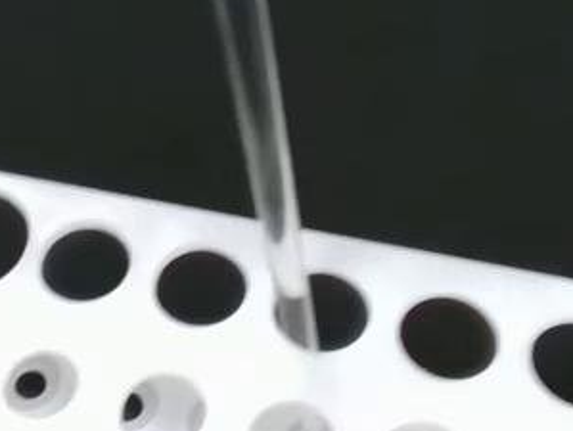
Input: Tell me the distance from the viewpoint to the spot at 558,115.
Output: Maybe 40.7 centimetres.
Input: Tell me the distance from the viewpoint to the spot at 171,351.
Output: Maybe 26.3 centimetres.
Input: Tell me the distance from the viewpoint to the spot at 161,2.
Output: Maybe 43.9 centimetres.
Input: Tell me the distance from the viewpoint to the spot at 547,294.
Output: Maybe 26.9 centimetres.
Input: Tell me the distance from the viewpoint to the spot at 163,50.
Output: Maybe 42.6 centimetres.
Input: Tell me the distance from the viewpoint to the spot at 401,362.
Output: Maybe 26.0 centimetres.
